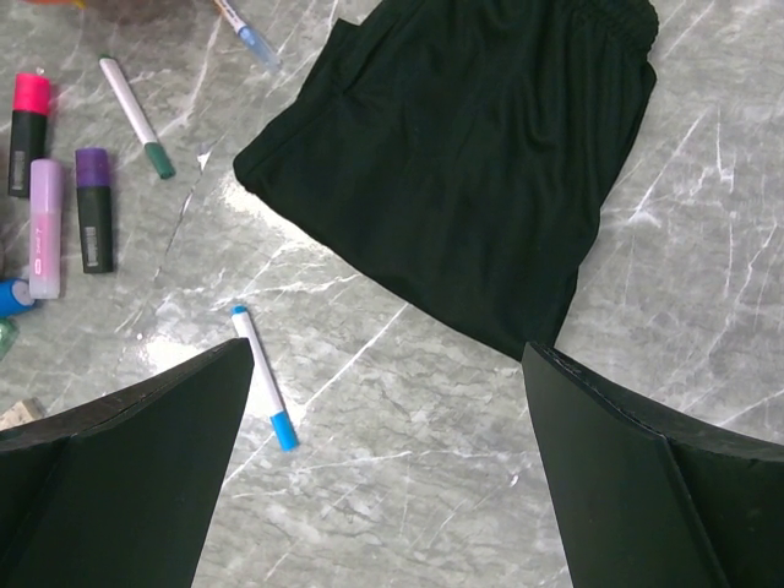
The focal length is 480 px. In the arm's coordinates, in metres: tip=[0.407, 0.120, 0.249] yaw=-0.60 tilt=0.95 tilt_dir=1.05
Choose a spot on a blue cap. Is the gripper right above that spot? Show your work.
Blue cap: at (282, 423)
Going straight down, the gripper lands at: (427, 336)
Gap right in the image ≈ -0.116 m
Gap up in the image ≈ -0.070 m
Image right, in the arm's axes = (cos(yaw), sin(yaw)) = (cos(-0.60), sin(-0.60)) = (0.825, -0.565)
Image up, in the arm's axes = (-sin(yaw), cos(yaw)) = (0.565, 0.825)
Move = gap right × image right + gap up × image up = -0.116 × (0.825, -0.565) + (-0.070) × (0.565, 0.825) = (-0.135, 0.008) m
Target = tip + move = (0.407, 0.120) + (-0.135, 0.008) = (0.272, 0.128) m
Distance to move = √((-0.135)² + 0.008²) = 0.135 m
Lined up (within 0.02 m)? 0.135 ≥ 0.02, so no
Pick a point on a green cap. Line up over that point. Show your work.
Green cap: at (153, 150)
Going straight down, the gripper lands at: (427, 336)
Gap right in the image ≈ -0.230 m
Gap up in the image ≈ 0.156 m
Image right, in the arm's axes = (cos(yaw), sin(yaw)) = (cos(-0.60), sin(-0.60)) = (0.825, -0.565)
Image up, in the arm's axes = (-sin(yaw), cos(yaw)) = (0.565, 0.825)
Move = gap right × image right + gap up × image up = -0.230 × (0.825, -0.565) + 0.156 × (0.565, 0.825) = (-0.102, 0.259) m
Target = tip + move = (0.407, 0.120) + (-0.102, 0.259) = (0.305, 0.379) m
Distance to move = √((-0.102)² + 0.259²) = 0.278 m
Lined up already (within 0.02 m)? 0.278 ≥ 0.02, so no
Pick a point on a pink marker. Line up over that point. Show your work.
Pink marker: at (44, 170)
Going straight down, the gripper lands at: (427, 336)
Gap right in the image ≈ -0.320 m
Gap up in the image ≈ 0.137 m
Image right, in the arm's axes = (cos(yaw), sin(yaw)) = (cos(-0.60), sin(-0.60)) = (0.825, -0.565)
Image up, in the arm's axes = (-sin(yaw), cos(yaw)) = (0.565, 0.825)
Move = gap right × image right + gap up × image up = -0.320 × (0.825, -0.565) + 0.137 × (0.565, 0.825) = (-0.187, 0.294) m
Target = tip + move = (0.407, 0.120) + (-0.187, 0.294) = (0.220, 0.414) m
Distance to move = √((-0.187)² + 0.294²) = 0.348 m
Lined up already (within 0.02 m)? 0.348 ≥ 0.02, so no
